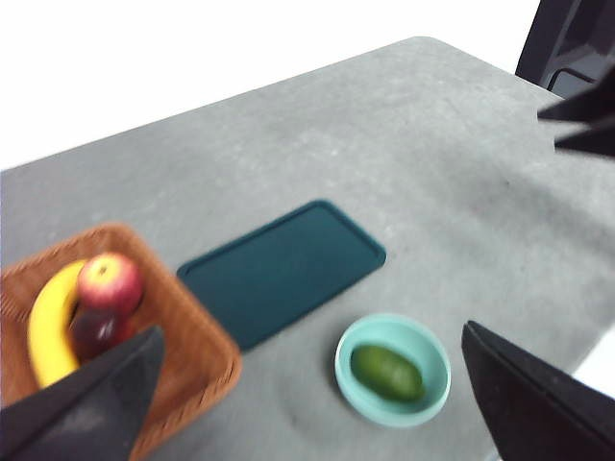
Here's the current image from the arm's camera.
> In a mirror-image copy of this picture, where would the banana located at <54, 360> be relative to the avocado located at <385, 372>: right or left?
right
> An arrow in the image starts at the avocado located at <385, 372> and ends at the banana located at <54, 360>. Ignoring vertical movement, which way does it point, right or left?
left
